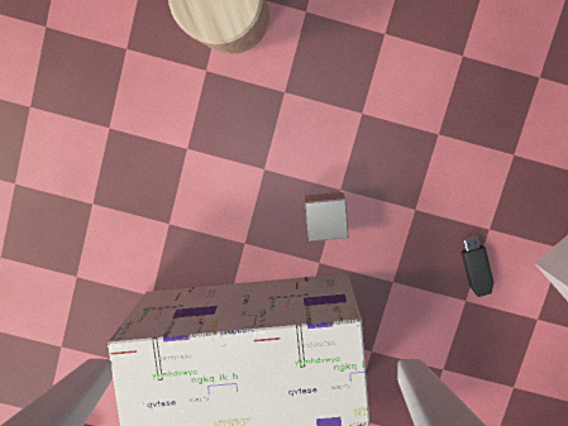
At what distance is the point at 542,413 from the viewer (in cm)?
33.0

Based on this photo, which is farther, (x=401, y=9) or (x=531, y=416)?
(x=531, y=416)

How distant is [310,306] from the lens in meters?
0.271

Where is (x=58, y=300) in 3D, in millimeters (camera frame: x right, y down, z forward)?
(-127, 49, 321)

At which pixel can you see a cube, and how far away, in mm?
(327, 216), 286 mm

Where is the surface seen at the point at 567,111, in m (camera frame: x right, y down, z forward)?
(0.153, -0.055, 0.293)

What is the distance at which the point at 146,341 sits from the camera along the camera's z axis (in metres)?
0.254

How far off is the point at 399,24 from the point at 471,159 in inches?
3.26

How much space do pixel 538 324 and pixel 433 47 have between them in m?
0.168

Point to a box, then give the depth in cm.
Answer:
(242, 376), 25.6 cm

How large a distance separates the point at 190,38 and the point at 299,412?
0.636 ft

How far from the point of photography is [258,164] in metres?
0.303

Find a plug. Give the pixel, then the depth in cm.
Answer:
(477, 267), 30.5 cm

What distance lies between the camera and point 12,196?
30.9cm

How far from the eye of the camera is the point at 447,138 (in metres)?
0.297

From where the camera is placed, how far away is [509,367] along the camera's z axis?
32.4 centimetres

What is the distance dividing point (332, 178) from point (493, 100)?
97mm

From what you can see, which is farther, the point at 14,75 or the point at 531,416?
the point at 531,416

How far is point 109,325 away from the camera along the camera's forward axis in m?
0.324
